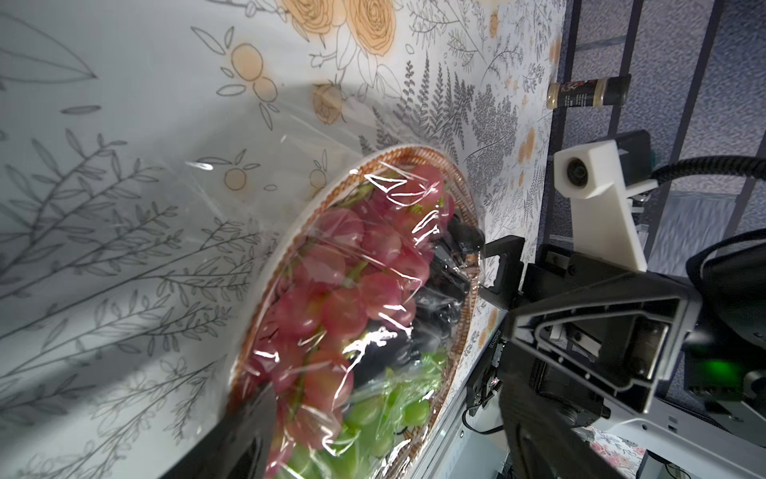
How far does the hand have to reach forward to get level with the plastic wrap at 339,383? 0.2in
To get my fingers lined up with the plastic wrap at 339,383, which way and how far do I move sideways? left by 0.7in
